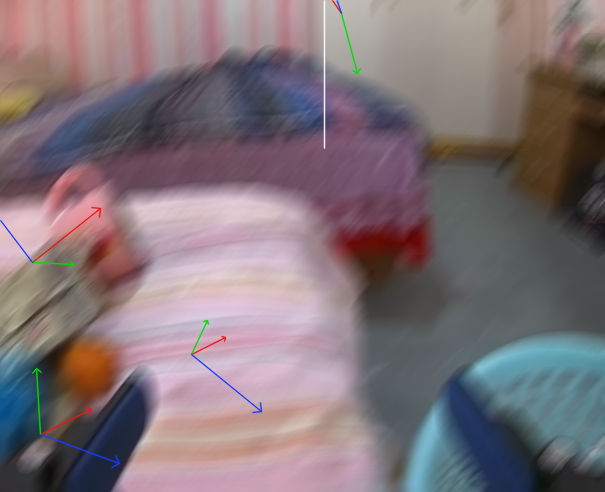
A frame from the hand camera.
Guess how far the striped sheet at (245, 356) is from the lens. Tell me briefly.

Roughly 22 cm.

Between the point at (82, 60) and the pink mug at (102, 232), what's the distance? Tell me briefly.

Best guess: 285 cm.

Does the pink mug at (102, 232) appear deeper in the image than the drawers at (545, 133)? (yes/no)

No

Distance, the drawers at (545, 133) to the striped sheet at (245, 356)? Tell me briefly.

Roughly 200 cm in a straight line.

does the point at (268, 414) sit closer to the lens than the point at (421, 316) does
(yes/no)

Yes

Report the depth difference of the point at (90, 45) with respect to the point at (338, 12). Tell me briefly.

35 cm more distance.

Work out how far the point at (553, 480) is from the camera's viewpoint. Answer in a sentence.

It's 5 cm away.

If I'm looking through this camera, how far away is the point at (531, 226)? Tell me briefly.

Roughly 152 cm from the viewpoint.

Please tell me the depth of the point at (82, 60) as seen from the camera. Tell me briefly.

227 cm, roughly.

